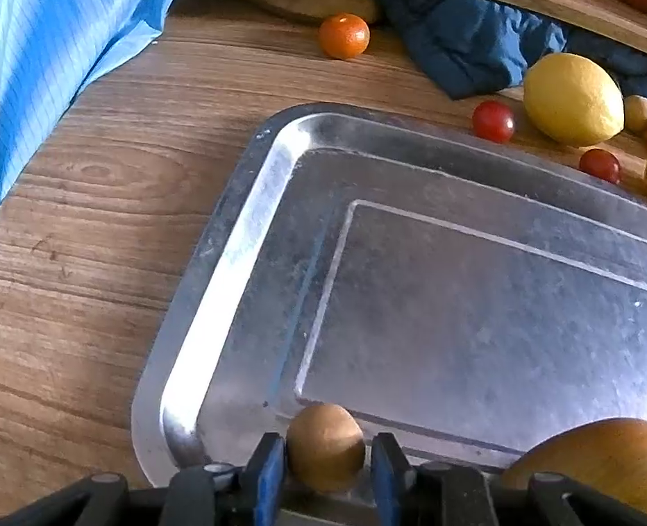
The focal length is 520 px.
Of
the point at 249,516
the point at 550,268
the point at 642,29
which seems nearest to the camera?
the point at 249,516

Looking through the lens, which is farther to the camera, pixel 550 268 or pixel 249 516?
pixel 550 268

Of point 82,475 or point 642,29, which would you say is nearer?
point 82,475

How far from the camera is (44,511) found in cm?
7.1

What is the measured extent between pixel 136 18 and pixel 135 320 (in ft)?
0.75

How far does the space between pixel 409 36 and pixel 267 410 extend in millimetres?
256

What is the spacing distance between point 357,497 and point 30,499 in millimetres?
121

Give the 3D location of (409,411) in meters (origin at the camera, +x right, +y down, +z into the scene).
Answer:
(0.032, 0.055, 0.185)

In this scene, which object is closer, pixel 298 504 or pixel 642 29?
pixel 298 504

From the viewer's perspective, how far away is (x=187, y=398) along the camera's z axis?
0.577 ft

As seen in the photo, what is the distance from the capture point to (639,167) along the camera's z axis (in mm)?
287

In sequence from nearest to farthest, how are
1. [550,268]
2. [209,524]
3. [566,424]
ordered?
[209,524] → [566,424] → [550,268]

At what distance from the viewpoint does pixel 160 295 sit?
206 mm

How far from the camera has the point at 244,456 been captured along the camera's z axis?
17.1 cm

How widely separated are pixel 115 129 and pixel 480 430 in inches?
9.41

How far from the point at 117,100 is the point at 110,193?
0.08m

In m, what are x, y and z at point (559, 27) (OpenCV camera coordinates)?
(0.153, -0.159, 0.288)

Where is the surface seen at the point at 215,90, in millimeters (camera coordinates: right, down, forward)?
(-63, -103, 287)

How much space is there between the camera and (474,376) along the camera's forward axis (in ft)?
0.64

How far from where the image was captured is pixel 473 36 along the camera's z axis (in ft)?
0.96

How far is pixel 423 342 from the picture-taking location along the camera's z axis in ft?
0.67

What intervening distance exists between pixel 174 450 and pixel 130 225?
11.1cm

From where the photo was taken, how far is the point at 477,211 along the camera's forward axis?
0.24 m
